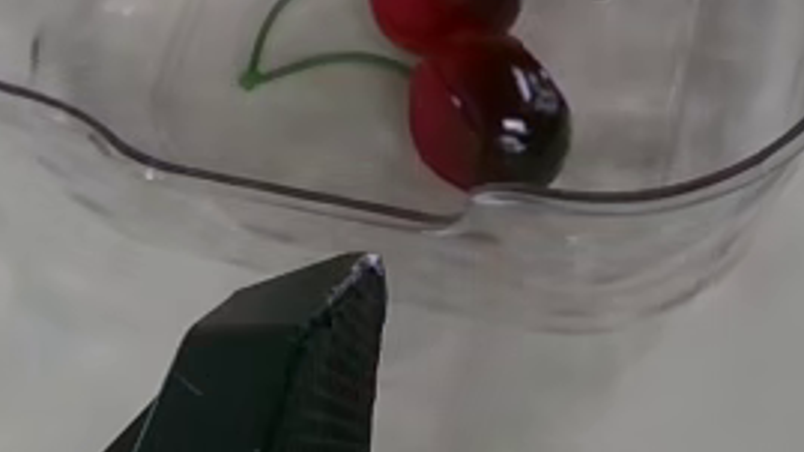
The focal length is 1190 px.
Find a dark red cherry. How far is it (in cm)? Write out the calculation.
Pixel: (485, 106)
Edge pixels: (410, 112), (569, 112)
Apparent size = 569 − 410 = 159 px
Actual size ≈ 2.9 cm
Depth = focal length × actual size / apparent size = 1190 × 2.9 / 159 = 21.7 cm
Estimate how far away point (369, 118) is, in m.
0.235
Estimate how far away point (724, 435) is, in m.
0.208
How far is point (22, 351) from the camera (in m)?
0.215
